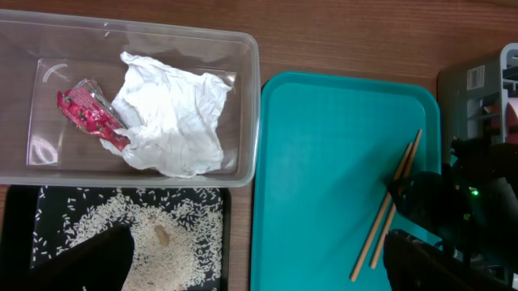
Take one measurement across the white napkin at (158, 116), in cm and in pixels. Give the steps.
Physical size ≈ 14.6 cm
Endpoints: (112, 105), (214, 129)
Size in the image = √((214 − 112)² + (129 − 105)²) = 105 px
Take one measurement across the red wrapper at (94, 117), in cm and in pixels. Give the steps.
Physical size ≈ 4.8 cm
Endpoints: (78, 128), (110, 107)
Size in the image = √((110 − 78)² + (128 − 107)²) = 38 px
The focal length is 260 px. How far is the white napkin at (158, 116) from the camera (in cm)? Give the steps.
Depth = focal length × physical size ÷ size in the image = 260 × 14.6 ÷ 105 = 36.2 cm
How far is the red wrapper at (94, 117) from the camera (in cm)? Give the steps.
Depth = focal length × physical size ÷ size in the image = 260 × 4.8 ÷ 38 = 32.8 cm
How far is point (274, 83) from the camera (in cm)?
41.2
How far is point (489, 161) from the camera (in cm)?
23.1
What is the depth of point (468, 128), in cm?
40.2
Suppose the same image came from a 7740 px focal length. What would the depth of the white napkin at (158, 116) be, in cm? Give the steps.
Depth = focal length × physical size ÷ size in the image = 7740 × 14.6 ÷ 105 = 1076.2 cm
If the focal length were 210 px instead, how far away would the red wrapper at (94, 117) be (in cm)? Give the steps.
Depth = focal length × physical size ÷ size in the image = 210 × 4.8 ÷ 38 = 26.5 cm
